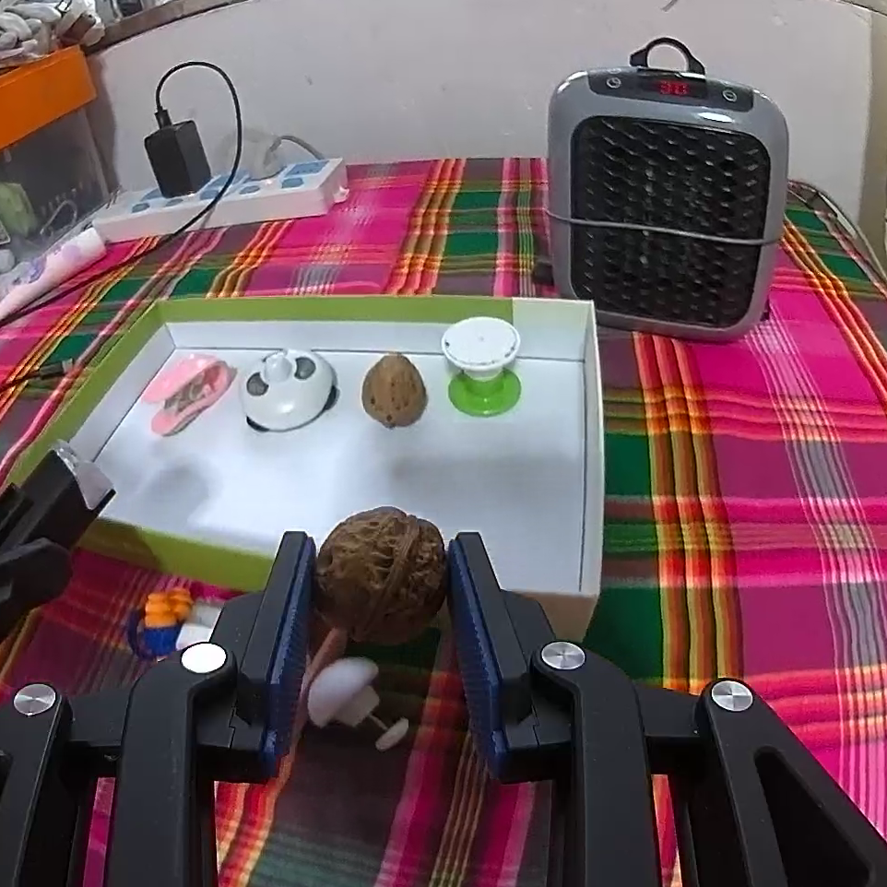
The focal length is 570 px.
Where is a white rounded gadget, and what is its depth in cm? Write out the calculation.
Position in the image: (287, 387)
Opposite edges: (242, 391), (336, 391)
Span in pixels = 336 − 242 = 94 px
Actual span ≈ 4.4 cm
Depth = focal length × actual span ÷ span in pixels = 570 × 4.4 ÷ 94 = 26.7 cm
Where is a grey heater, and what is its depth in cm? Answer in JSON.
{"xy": [665, 203], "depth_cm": 21.5}
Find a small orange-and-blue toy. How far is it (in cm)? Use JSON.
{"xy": [159, 617], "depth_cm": 17.7}
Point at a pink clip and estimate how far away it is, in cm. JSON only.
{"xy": [188, 387], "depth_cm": 26.8}
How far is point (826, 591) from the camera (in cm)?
15.1
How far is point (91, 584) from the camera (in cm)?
21.3
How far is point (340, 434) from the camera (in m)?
0.254
